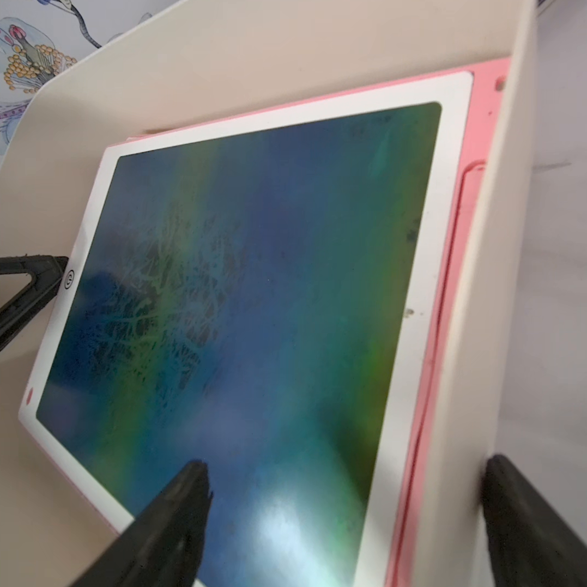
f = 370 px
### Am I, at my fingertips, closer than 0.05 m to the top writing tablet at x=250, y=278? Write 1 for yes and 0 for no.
0

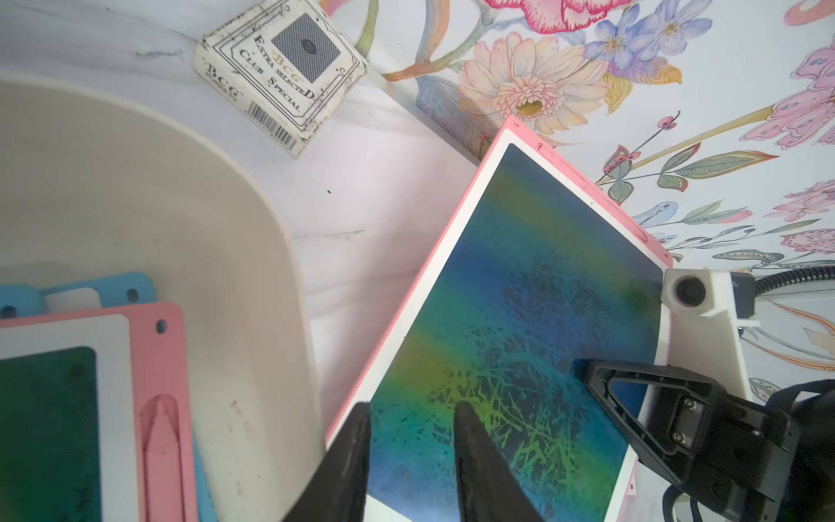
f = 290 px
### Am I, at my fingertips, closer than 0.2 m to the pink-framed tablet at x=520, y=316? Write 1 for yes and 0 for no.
1

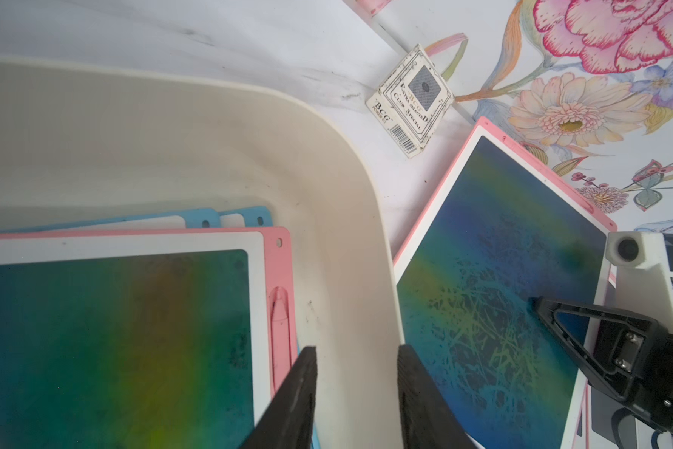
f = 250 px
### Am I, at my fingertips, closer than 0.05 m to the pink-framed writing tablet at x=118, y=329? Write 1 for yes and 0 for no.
0

